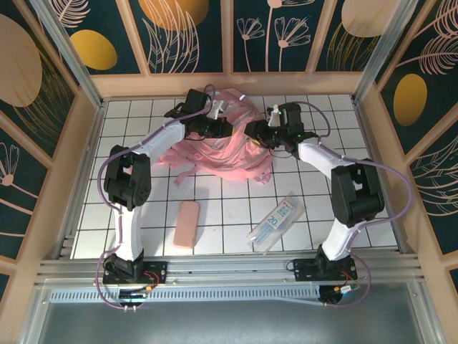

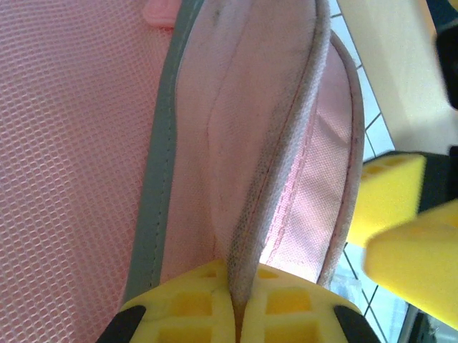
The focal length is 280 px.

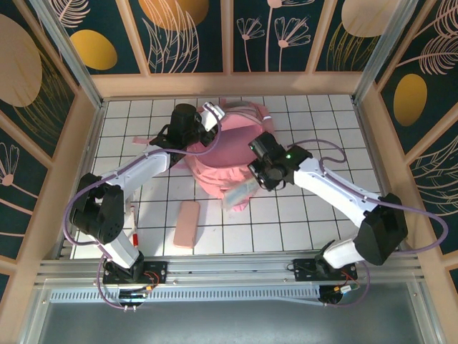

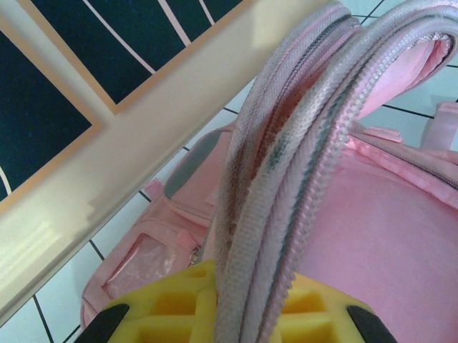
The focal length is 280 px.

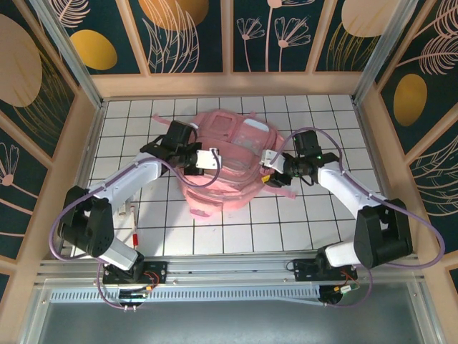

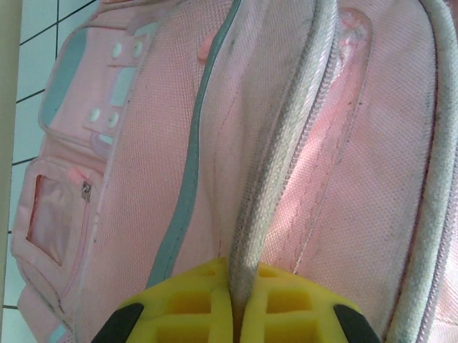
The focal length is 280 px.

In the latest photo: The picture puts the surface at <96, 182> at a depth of 231 mm.
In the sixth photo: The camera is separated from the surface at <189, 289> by 72 mm.
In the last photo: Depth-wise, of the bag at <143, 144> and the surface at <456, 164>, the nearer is the surface at <456, 164>.
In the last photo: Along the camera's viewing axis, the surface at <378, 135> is 121 mm out.
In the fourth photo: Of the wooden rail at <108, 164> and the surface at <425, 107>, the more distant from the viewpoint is the wooden rail at <108, 164>.
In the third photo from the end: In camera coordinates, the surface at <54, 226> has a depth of 402 mm.
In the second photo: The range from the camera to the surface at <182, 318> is 60 mm.
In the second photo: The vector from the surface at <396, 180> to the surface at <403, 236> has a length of 60 mm.
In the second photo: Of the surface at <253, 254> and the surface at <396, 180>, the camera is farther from the surface at <396, 180>.
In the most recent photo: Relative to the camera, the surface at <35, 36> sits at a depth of 444 mm.
